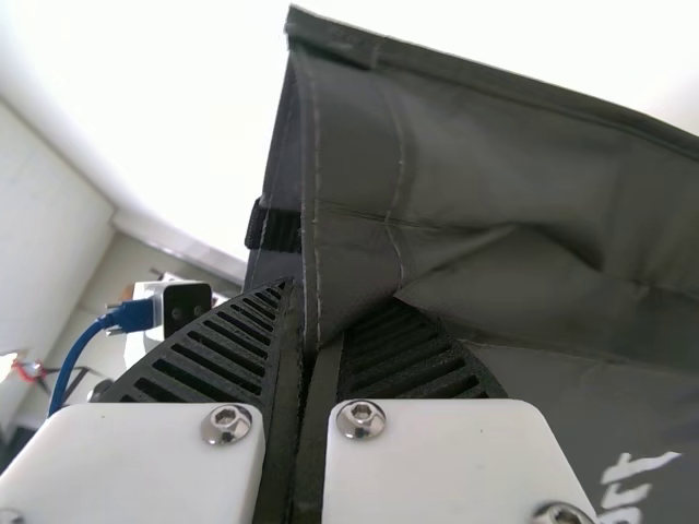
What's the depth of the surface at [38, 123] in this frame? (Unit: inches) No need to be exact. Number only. 86
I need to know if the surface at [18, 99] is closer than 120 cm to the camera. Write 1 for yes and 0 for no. 0
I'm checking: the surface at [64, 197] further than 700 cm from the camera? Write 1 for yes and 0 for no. 0
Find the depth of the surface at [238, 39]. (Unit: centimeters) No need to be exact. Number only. 104
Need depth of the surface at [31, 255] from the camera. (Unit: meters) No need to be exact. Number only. 2.91
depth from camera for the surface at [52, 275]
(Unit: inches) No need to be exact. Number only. 130
